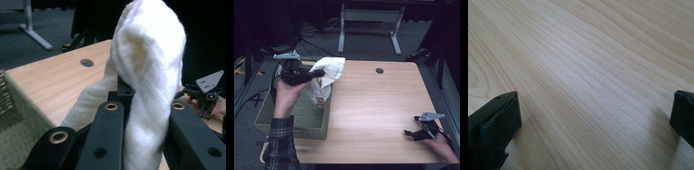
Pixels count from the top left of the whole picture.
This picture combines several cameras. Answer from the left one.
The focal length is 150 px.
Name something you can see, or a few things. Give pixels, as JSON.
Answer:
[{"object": "cloth", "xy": [147, 81]}]

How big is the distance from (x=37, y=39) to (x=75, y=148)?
6.026 feet

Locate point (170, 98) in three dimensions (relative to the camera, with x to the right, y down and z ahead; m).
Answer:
(0.027, 0.007, 0.071)

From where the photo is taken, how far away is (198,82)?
462 millimetres

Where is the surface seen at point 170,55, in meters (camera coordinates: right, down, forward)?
(0.028, -0.014, 0.072)

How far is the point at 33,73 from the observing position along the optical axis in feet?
1.53

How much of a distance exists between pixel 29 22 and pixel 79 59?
4.714ft

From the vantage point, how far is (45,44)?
5.340 feet

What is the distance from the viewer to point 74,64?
1.797 ft

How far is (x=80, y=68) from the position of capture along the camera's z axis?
543 mm

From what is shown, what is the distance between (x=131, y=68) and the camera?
92mm

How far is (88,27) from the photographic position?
1595 millimetres

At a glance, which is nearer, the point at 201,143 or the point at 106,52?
the point at 201,143

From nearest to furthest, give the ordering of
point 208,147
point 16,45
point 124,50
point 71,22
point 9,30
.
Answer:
point 208,147
point 124,50
point 16,45
point 9,30
point 71,22

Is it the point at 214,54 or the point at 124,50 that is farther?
the point at 214,54

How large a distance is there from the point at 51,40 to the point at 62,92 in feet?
5.03

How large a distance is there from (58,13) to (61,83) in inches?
90.33

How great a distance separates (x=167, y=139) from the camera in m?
0.07
